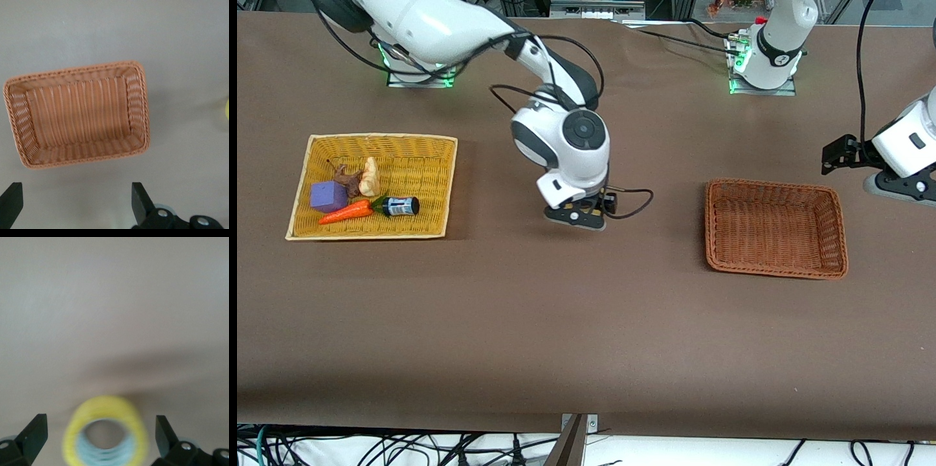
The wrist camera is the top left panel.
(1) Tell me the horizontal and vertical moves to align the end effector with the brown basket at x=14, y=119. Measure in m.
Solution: left 0.176, then up 0.028
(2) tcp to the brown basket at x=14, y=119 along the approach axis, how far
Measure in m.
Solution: 0.294
